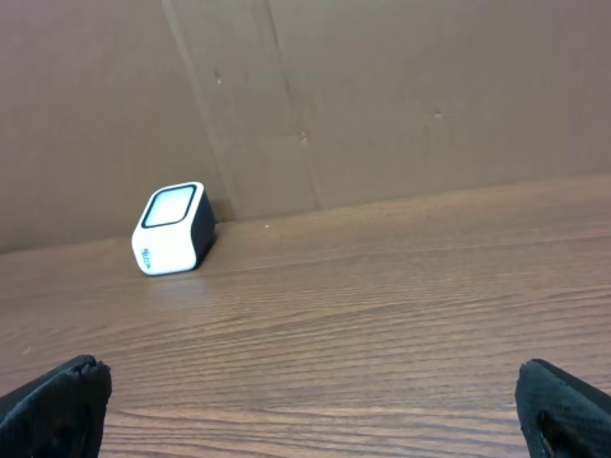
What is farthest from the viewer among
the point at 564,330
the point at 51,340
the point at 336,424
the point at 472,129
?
the point at 472,129

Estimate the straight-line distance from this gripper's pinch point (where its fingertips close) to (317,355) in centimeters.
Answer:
28.0

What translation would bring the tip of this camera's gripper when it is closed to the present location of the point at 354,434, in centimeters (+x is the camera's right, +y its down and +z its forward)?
(3.1, 10.9, 19.1)

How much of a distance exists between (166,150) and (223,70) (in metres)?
0.172

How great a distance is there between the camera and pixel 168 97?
0.630 m

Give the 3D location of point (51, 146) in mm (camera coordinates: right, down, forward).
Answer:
(-444, -144, 735)

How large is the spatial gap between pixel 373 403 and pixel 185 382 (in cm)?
17.6

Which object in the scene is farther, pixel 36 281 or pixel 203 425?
pixel 36 281

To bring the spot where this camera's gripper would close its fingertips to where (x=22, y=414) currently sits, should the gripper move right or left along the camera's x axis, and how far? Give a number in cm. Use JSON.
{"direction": "left", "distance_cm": 5.1}

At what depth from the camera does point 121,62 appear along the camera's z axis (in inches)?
24.48

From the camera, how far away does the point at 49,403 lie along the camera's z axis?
0.251 ft

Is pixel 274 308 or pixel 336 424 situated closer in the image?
pixel 336 424

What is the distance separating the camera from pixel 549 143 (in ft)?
1.768

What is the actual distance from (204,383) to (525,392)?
0.328 m

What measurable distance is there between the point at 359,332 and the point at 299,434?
110 mm

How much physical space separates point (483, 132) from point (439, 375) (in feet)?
1.217

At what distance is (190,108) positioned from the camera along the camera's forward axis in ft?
2.068

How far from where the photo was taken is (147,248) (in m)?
0.568

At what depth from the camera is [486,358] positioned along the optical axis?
12.35 inches

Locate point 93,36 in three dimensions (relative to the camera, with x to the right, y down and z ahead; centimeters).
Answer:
(-31.0, -28.3, 61.2)

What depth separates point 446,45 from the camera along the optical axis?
0.512 m

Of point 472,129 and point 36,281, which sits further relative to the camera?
point 36,281

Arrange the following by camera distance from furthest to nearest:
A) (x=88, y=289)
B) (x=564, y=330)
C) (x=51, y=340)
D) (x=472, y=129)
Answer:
(x=88, y=289), (x=472, y=129), (x=51, y=340), (x=564, y=330)

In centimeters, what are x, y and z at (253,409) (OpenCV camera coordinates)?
(-4.0, 14.3, 33.0)

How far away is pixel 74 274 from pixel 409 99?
57.4cm

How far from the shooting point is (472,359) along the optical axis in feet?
1.036

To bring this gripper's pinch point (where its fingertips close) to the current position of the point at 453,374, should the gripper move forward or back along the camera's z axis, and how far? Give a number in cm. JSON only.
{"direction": "forward", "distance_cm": 21.3}
